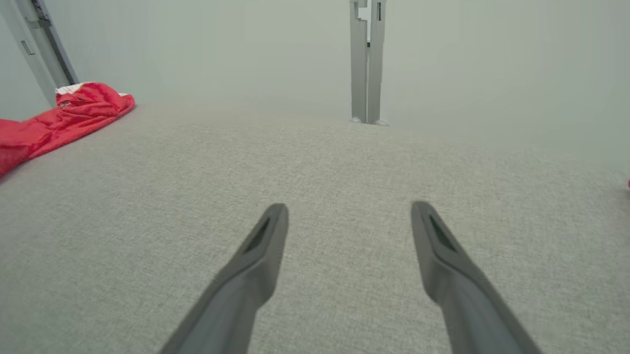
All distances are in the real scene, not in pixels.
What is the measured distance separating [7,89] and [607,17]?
1348mm

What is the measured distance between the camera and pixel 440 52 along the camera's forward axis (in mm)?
649

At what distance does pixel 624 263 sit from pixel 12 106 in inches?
47.46

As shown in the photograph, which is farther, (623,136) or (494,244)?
(623,136)

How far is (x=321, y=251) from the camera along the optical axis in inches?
9.31

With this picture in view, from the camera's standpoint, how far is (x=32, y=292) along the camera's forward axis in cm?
24.0

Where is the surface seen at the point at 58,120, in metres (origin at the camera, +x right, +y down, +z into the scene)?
(-0.391, -0.086, 0.492)

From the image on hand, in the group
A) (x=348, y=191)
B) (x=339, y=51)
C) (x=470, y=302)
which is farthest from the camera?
(x=339, y=51)

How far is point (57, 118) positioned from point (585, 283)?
0.671m

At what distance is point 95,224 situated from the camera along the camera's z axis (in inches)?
11.54

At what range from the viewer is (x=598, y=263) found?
20.6cm

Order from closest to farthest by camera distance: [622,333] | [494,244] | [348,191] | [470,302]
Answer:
1. [470,302]
2. [622,333]
3. [494,244]
4. [348,191]

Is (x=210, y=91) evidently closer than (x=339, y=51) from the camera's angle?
No

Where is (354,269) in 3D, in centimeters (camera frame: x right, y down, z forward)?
(2.9, 6.7, 22.0)

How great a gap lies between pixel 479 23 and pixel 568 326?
23.80 inches

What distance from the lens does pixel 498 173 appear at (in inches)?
12.17

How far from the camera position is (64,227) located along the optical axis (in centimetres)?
29.6

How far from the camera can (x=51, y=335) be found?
210 millimetres

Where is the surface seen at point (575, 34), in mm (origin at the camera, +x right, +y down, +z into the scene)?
(487, -269, 538)

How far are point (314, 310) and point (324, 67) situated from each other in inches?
26.54

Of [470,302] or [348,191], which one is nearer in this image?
[470,302]

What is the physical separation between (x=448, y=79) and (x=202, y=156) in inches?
21.74

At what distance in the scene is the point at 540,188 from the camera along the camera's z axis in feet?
0.931
